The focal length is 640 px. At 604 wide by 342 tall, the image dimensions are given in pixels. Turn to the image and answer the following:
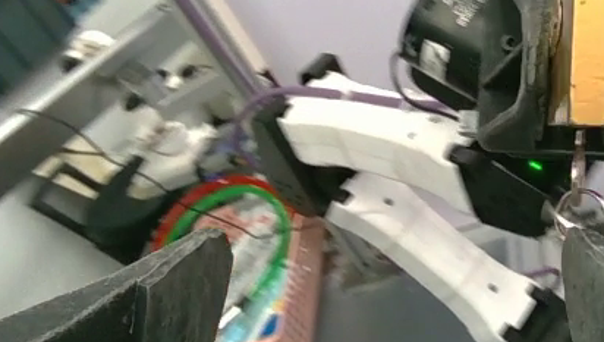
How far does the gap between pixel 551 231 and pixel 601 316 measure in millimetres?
269

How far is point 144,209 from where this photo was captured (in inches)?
62.31

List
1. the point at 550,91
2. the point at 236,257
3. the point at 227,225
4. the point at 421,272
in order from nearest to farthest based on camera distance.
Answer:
the point at 550,91 < the point at 421,272 < the point at 236,257 < the point at 227,225

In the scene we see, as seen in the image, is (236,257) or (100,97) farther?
(236,257)

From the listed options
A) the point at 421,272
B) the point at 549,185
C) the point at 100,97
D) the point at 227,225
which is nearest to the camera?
the point at 549,185

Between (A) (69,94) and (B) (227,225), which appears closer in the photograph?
(A) (69,94)

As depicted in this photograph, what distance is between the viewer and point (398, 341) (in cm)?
81.0

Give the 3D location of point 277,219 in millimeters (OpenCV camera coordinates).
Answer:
(-33, 76, 1023)

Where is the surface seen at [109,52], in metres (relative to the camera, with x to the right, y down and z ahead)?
(-0.241, -0.153, 0.874)

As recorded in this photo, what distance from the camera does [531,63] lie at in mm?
160

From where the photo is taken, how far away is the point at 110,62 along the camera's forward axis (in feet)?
2.901

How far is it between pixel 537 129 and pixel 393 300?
71.9cm

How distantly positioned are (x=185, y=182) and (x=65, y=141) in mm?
563

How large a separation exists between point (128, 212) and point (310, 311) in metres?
0.822

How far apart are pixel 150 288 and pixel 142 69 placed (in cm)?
85.6

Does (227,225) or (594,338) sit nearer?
(594,338)

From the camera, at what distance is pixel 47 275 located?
2.588 metres

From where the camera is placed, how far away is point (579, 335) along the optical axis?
124 mm

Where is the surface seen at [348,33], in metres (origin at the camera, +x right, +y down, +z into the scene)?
(0.057, -0.164, 0.757)

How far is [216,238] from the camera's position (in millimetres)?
146

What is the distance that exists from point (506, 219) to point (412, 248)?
0.187 meters

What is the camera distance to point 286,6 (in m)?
0.755

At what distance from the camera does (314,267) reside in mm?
973
